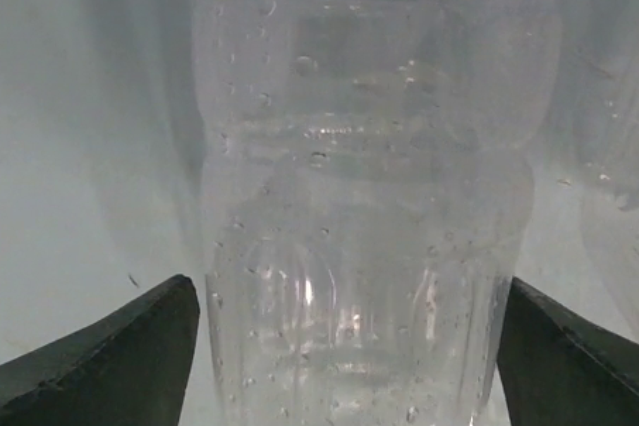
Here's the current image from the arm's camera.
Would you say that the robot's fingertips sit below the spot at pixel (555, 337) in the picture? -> no
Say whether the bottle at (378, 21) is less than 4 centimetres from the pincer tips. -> no
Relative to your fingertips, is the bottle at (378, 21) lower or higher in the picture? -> higher
